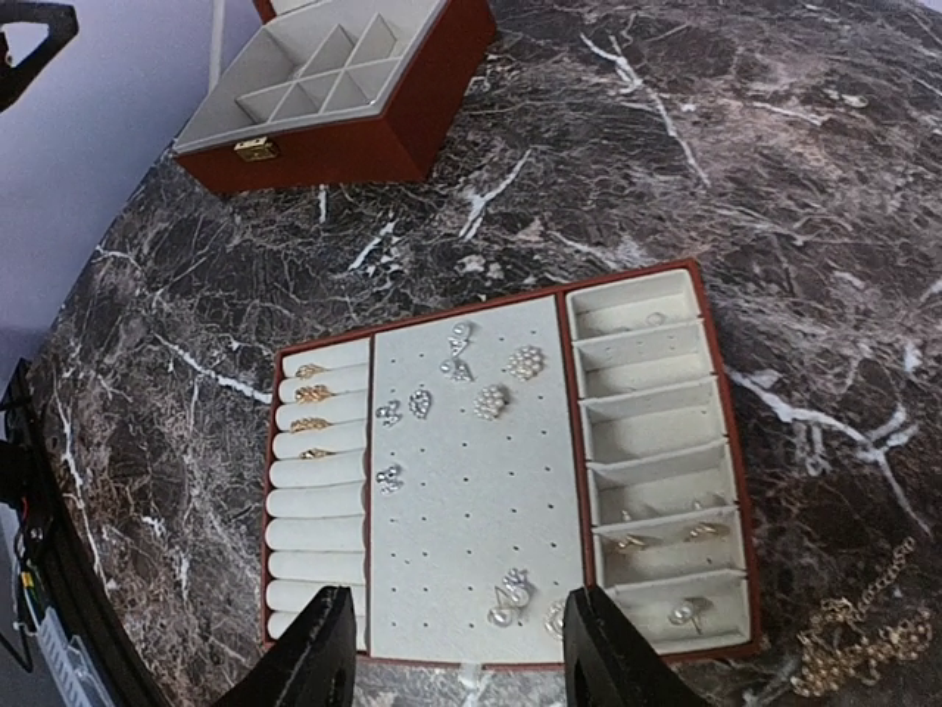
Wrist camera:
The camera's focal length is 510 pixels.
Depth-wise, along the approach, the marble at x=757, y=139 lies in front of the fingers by 193 millimeters.
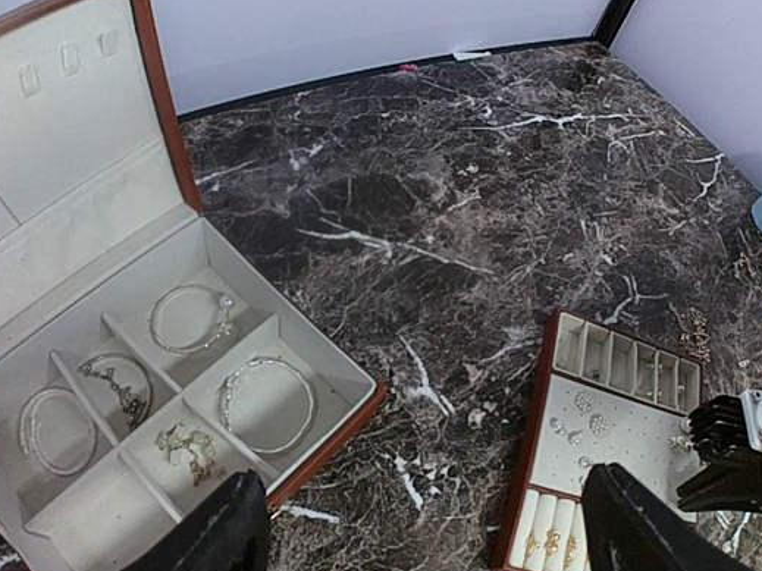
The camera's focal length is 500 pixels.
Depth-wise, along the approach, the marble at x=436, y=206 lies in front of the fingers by 372 millimeters.
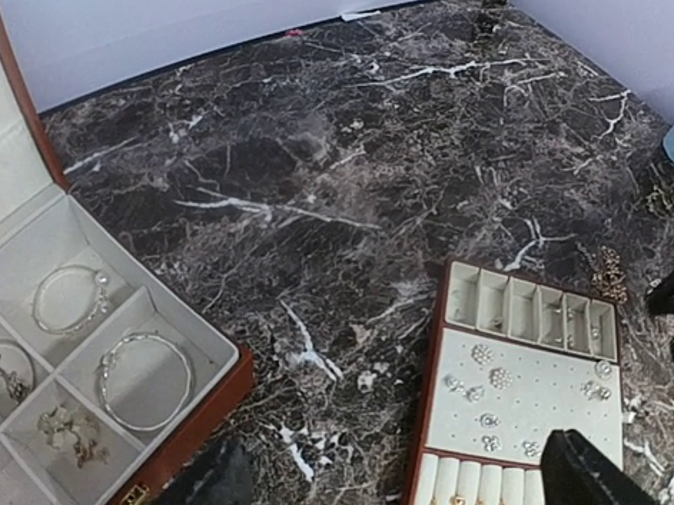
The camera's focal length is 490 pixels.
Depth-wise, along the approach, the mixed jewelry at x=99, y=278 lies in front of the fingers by 187 millimeters.
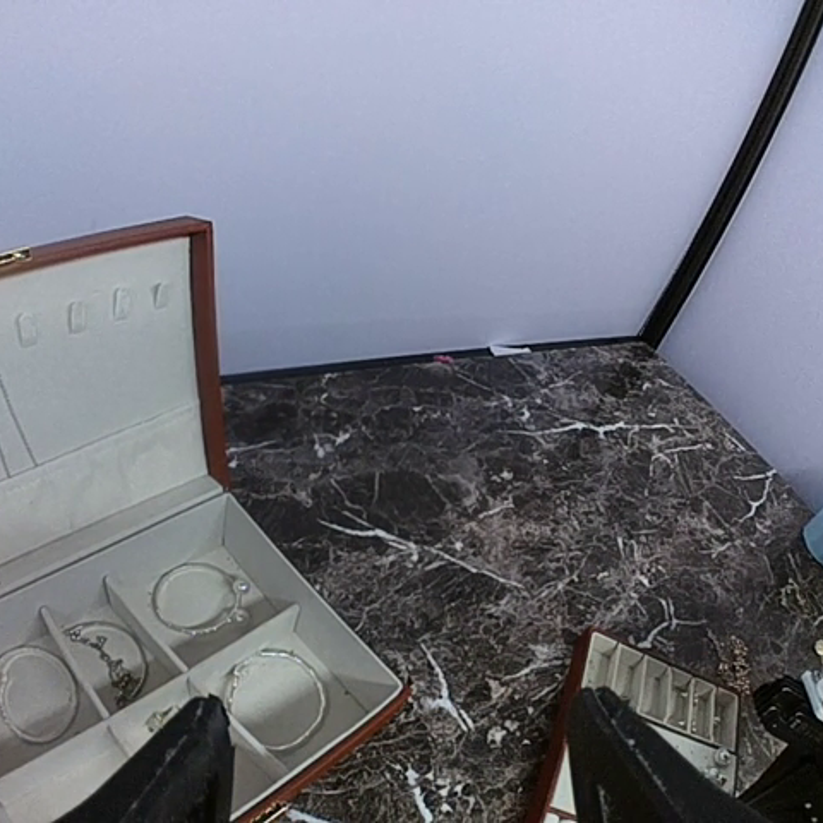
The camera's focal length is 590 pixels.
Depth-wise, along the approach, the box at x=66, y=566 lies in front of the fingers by 170 millimeters.
